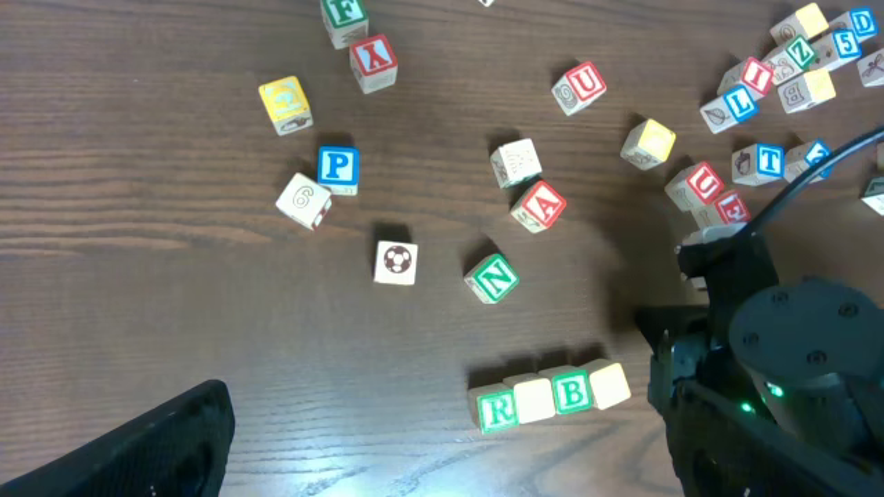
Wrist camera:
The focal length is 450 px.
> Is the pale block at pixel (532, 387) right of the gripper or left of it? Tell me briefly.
Should be right.
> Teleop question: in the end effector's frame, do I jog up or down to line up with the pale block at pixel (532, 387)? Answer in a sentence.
For pointing at the pale block at pixel (532, 387), the required vertical shift in gripper coordinates is down.
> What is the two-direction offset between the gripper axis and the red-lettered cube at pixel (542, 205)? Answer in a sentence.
The gripper should go 0.079 m right and 0.057 m down.
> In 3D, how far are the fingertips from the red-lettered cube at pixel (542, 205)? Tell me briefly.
Roughly 0.292 m.
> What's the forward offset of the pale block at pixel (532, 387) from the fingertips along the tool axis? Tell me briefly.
The pale block at pixel (532, 387): 0.193 m.
